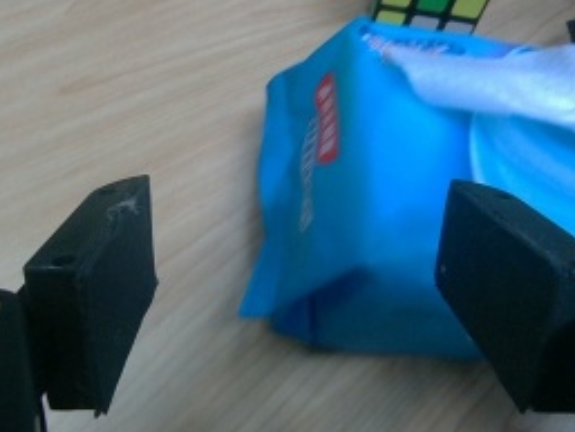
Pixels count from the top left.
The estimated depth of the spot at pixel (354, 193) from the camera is 15 cm.
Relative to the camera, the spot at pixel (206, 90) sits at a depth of 23 cm.
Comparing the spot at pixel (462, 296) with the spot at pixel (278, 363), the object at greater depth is the spot at pixel (278, 363).
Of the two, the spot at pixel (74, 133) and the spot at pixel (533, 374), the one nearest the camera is the spot at pixel (533, 374).
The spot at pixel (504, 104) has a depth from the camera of 15 cm.
